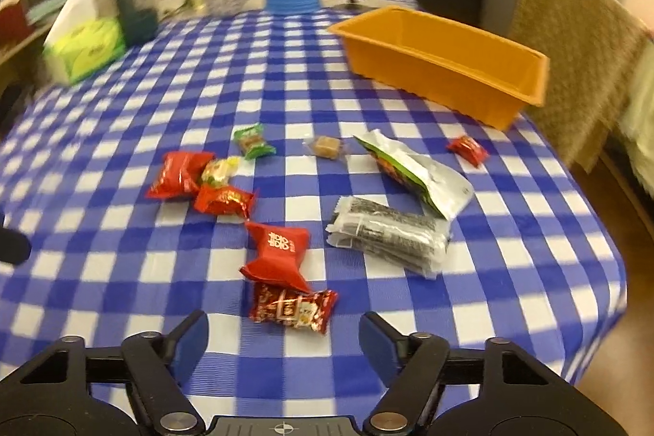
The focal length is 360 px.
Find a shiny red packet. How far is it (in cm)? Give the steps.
Pixel: (296, 310)
Endpoints: (253, 298), (331, 313)
Span in pixels = sqrt((331 - 253)^2 + (313 - 298)^2) = 79 px
True span: about 5.1 cm
Distance from the camera = focal length * true span / span in pixels = 360 * 5.1 / 79 = 23.2 cm
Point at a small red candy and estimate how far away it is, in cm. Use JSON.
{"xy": [282, 247], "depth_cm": 23.1}
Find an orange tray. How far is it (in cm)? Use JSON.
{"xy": [509, 76], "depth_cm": 42.9}
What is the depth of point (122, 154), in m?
0.363
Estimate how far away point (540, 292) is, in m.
0.221
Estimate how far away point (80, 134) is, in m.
0.403
